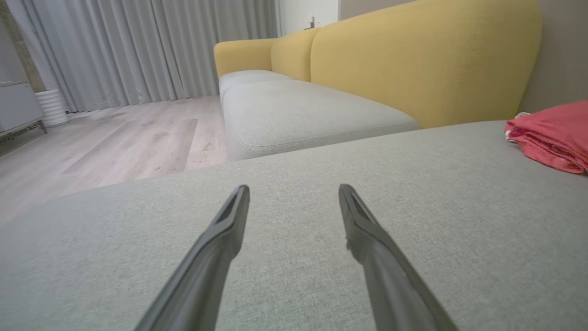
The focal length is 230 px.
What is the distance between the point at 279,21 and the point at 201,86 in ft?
4.63

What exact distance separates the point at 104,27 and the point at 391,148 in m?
3.78

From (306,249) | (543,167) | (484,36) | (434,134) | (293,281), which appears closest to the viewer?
(293,281)

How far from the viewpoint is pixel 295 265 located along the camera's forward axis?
6.91 inches

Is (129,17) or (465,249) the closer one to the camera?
(465,249)

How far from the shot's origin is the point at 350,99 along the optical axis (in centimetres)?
79.3

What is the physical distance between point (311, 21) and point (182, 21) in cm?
186.2

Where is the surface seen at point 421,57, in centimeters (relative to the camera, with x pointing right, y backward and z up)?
(38.4, -66.3, 35.6)

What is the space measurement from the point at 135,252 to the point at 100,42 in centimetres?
374.6

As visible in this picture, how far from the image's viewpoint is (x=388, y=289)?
0.06 meters

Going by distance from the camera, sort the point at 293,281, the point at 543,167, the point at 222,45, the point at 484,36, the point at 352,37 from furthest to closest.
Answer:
the point at 222,45 > the point at 352,37 > the point at 484,36 > the point at 543,167 > the point at 293,281

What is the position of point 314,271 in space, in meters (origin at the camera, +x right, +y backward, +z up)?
(0.016, -0.170, -0.074)

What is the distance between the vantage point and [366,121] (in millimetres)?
618

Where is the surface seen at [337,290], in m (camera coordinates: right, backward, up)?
(0.031, -0.156, -0.082)

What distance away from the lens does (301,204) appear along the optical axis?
0.790 feet

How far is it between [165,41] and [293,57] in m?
2.19

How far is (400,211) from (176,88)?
11.950 ft

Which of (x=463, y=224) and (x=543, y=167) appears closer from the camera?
(x=463, y=224)

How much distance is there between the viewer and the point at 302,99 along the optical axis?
80.9 cm

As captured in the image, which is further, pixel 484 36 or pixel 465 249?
pixel 484 36

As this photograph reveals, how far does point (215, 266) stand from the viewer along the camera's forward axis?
0.224 feet

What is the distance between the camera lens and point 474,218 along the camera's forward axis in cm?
20.5

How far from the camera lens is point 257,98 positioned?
2.936 feet
